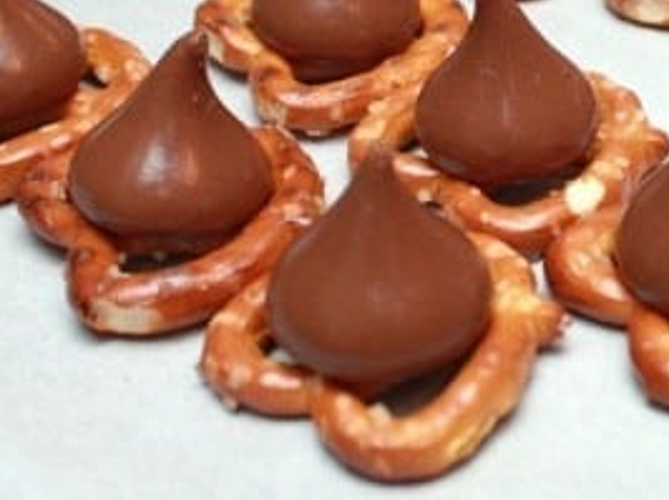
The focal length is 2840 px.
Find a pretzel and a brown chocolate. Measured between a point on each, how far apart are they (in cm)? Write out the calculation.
Pretzel: at (373, 420), depth ≈ 28.2 cm
Brown chocolate: at (378, 287), depth ≈ 28.4 cm
Gap in the image plane ≈ 1.3 cm
Depth gap = 28.4 − 28.2 = 0.2 cm
Straight-line distance = √(gap in the image plane² + depth gap²) = √(1.3² + 0.2²) = 1.3 cm
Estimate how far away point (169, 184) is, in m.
0.30
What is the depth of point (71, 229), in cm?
31.0
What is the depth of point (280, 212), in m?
0.31
